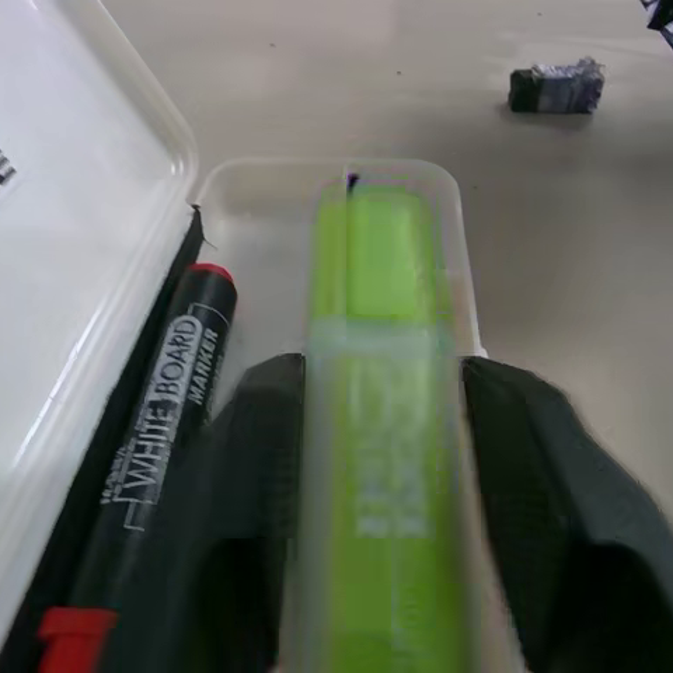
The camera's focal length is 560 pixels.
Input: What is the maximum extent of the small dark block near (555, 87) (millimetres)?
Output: 41 mm
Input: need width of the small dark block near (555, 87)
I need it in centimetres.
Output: 2.0 cm
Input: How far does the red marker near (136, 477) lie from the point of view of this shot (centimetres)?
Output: 10.9 cm
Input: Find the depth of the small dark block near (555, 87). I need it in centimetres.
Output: 24.9 cm
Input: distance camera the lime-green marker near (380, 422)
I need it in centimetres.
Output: 9.6 cm
